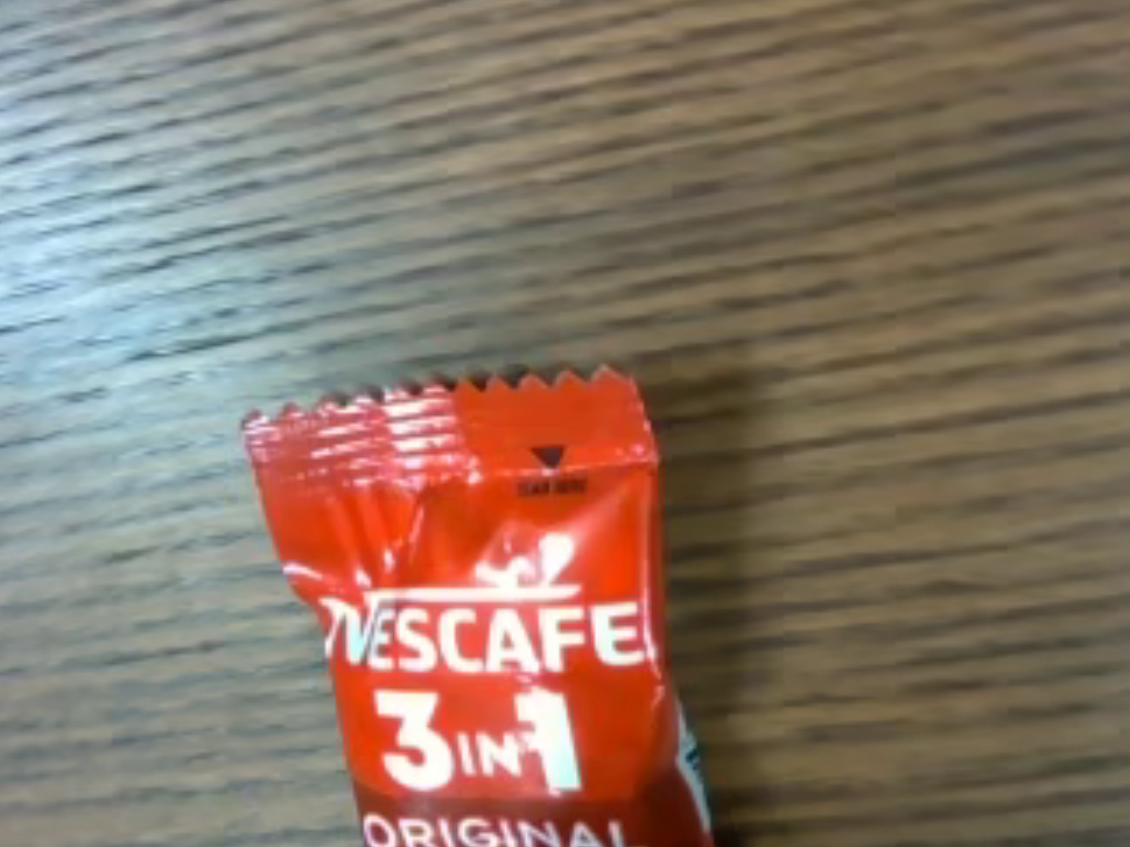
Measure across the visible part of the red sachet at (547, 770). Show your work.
Physical size ≈ 2.9 cm
Edges: (358, 802), (690, 747)
Size in the image = sqrt((690 - 358)^2 + (802 - 747)^2) = 337 px
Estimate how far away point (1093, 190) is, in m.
0.084
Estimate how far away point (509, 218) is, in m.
0.091
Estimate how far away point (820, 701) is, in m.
0.096
